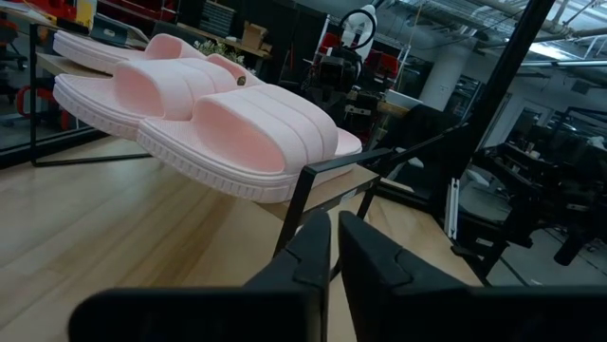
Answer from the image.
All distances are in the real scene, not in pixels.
Can you measure the spot at <162, 80> to the spot at <224, 101>?
6.5 cm
Can you see the slides? (Y/N)
Y
